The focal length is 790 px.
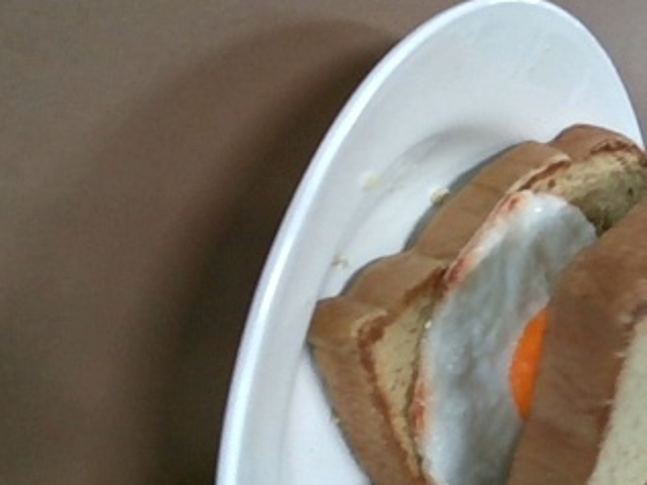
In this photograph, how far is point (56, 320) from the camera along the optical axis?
0.143 metres

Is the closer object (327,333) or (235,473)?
(235,473)

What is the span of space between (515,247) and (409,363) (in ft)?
0.137

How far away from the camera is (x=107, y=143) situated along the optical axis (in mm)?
147

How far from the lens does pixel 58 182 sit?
141 millimetres

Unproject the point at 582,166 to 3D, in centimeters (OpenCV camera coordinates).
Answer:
(7.5, -2.2, 22.0)

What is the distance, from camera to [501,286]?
193 millimetres

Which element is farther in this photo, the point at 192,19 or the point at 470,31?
the point at 470,31

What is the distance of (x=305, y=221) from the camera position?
13.2 centimetres

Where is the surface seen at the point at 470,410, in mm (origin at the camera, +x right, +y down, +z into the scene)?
(37, 42, 193)

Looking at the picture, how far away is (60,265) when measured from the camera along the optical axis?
0.467ft

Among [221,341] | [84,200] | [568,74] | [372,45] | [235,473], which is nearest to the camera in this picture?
[235,473]

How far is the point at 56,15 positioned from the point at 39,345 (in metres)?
0.056

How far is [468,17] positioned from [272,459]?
0.104m

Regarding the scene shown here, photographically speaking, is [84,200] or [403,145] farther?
[403,145]

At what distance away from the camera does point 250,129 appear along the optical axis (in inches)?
6.81

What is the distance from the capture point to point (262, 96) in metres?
0.175

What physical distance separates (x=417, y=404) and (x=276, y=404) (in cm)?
5.1

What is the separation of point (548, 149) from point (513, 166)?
0.046 feet

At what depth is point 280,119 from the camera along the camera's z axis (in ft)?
0.589

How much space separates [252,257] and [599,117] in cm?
12.9

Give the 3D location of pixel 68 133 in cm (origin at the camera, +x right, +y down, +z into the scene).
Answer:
(-4.3, -1.9, 14.2)

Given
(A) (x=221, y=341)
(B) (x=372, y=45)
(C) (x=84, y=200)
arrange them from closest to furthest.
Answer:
(C) (x=84, y=200)
(A) (x=221, y=341)
(B) (x=372, y=45)
